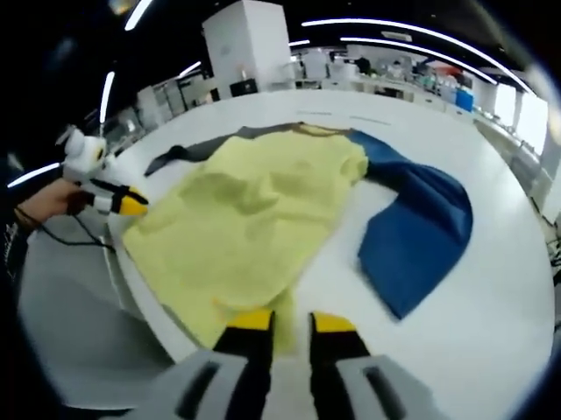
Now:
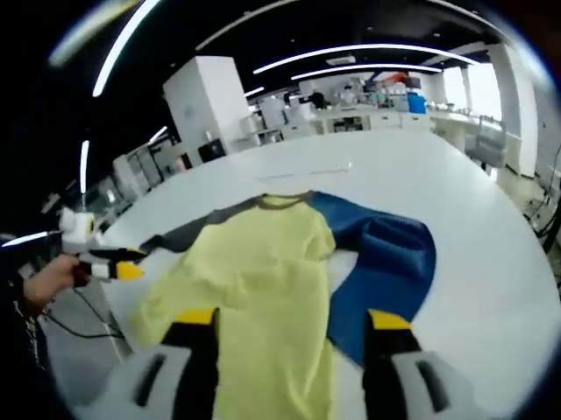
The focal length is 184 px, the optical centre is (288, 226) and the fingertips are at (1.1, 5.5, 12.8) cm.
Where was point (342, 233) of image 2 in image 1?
[379, 165]
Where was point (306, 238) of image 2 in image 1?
[343, 162]
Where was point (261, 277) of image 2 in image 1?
[288, 187]
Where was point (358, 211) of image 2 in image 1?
[399, 156]
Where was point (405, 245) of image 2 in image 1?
[447, 199]
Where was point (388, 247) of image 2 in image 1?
[433, 193]
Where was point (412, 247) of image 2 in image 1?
[453, 203]
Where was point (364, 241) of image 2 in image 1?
[410, 178]
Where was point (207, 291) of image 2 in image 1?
[221, 196]
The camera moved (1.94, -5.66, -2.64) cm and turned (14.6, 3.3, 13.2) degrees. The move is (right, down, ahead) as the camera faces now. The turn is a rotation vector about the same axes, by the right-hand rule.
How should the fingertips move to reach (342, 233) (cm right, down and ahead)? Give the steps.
In image 1: (379, 165)
Lens distortion: too large to triangulate
Estimated depth ≈ 25.1 cm
Right of the camera = (x - centre x) * depth / focal length = (342 - 288) * 25.1 / 184 = 7.4 cm
Down from the camera = (y - centre y) * depth / focal length = (233 - 226) * 25.1 / 184 = 1.0 cm
From the fingertips = (right, down, depth) - fingertips = (7.4, 1.0, 25.1) - (1.1, 5.5, 12.8) = (6.3, -4.5, 12.3) cm
Between the fingers? no
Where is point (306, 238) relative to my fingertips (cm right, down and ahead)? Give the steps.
In image 1: (343, 162)
Lens distortion: too large to triangulate
Estimated depth ≈ 27.8 cm
Right of the camera = (x - centre x) * depth / focal length = (306 - 288) * 27.8 / 184 = 2.7 cm
Down from the camera = (y - centre y) * depth / focal length = (238 - 226) * 27.8 / 184 = 1.8 cm
From the fingertips = (right, down, depth) - fingertips = (2.7, 1.8, 27.8) - (1.1, 5.5, 12.8) = (1.6, -3.7, 15.0) cm
Between the fingers? no
